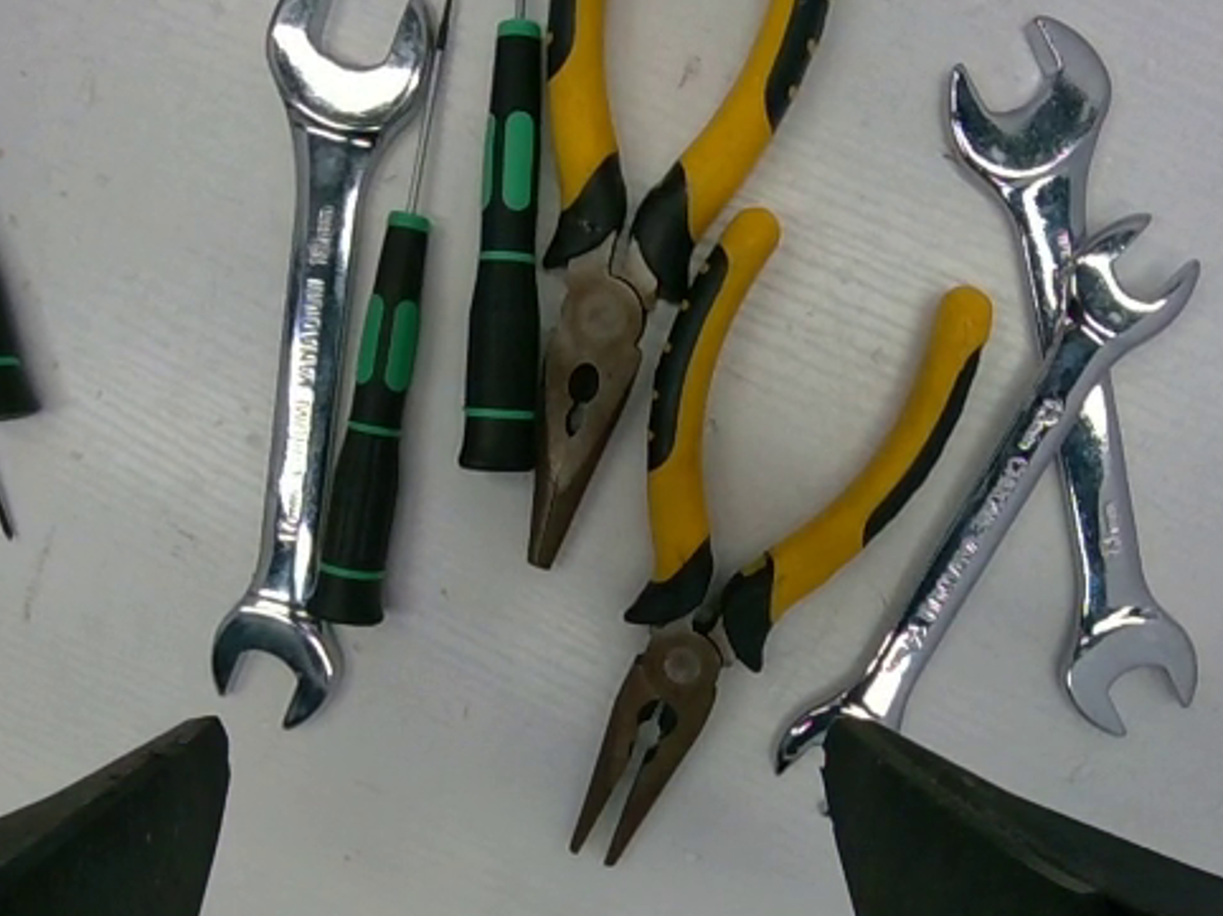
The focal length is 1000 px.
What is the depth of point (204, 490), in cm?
25.9
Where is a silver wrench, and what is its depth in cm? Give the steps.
Pixel: (318, 356)
Endpoints: (289, 727), (348, 62)
Size in the image = √((348 − 289)² + (727 − 62)²) = 668 px
Real size ≈ 16.4 cm
Distance = focal length × real size / size in the image = 1000 × 16.4 / 668 = 24.6 cm
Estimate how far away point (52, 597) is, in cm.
27.2
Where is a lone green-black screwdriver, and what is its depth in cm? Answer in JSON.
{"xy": [503, 305], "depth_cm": 22.5}
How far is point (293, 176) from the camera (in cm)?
23.7
